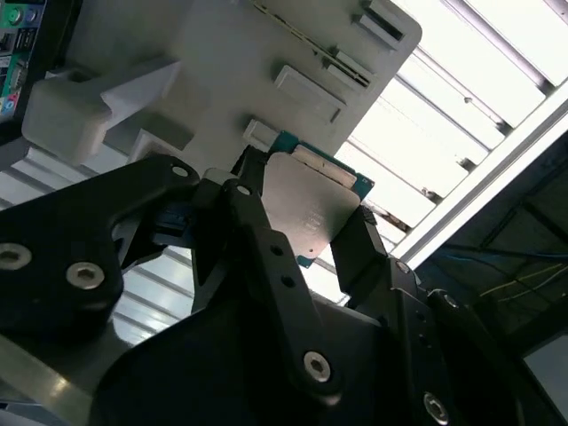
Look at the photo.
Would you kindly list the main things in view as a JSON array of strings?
["black gripper fingers", "computer processor", "grey plastic fixture", "white slatted surface", "part of a circuit board with ports"]
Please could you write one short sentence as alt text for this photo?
A black robotic gripper holds a computer processor above a grey fixture and a white slatted surface.
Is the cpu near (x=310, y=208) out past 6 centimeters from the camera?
Yep
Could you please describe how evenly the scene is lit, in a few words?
Unevenly, with bright and dark areas
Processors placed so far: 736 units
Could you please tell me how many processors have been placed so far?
736 units
